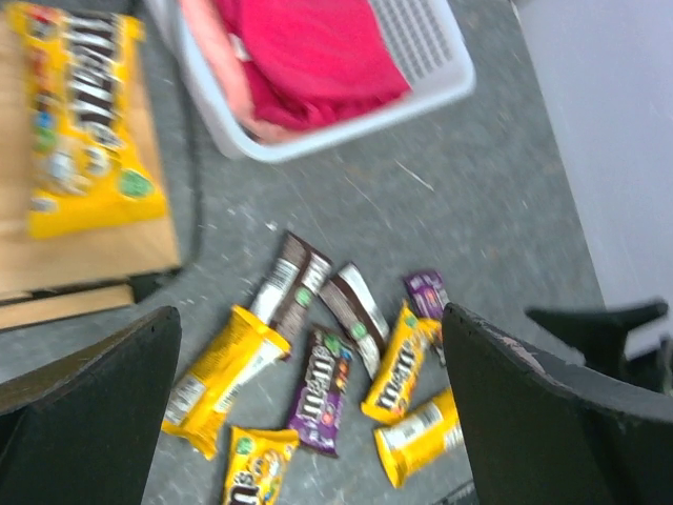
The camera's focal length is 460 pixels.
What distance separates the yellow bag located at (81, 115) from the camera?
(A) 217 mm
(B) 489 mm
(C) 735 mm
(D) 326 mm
A
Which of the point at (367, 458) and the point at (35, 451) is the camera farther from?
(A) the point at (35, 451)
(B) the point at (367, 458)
B
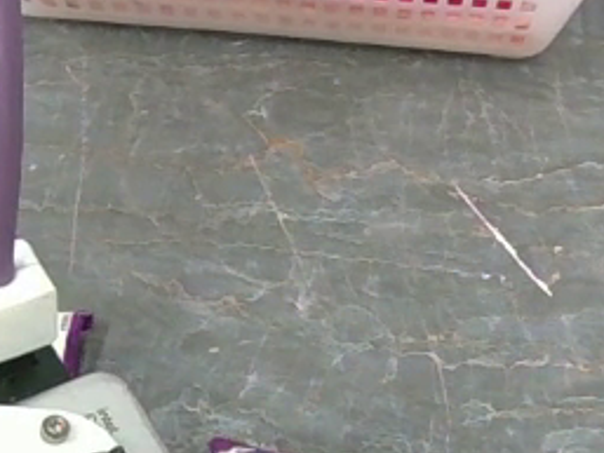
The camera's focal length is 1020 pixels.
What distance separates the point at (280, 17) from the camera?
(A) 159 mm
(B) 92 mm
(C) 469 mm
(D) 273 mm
C
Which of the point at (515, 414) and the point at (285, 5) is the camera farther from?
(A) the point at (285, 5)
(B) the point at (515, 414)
A
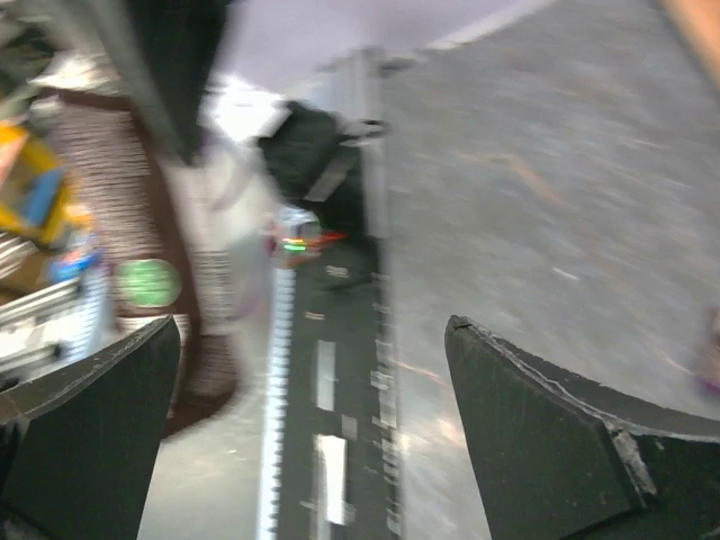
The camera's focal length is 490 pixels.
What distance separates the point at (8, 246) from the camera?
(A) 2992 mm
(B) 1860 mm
B
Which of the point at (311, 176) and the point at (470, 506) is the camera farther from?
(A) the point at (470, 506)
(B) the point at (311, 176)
B
